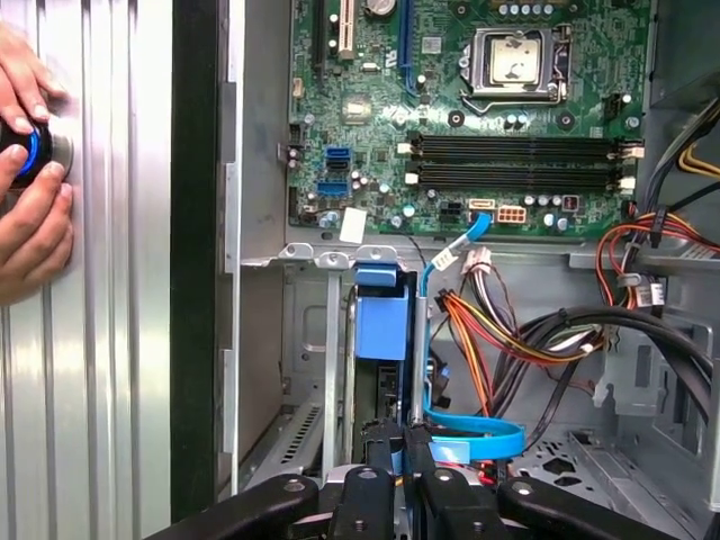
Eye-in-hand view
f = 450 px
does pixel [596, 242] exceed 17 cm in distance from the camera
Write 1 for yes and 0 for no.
1
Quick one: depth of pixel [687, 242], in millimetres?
About 275 mm from the camera.
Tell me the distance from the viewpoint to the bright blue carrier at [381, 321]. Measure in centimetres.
Close to 19.1 cm.
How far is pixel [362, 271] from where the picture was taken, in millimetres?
About 185 mm.
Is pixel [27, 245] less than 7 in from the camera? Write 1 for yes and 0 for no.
0
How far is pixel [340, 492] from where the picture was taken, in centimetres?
I'd estimate 10.8 cm.
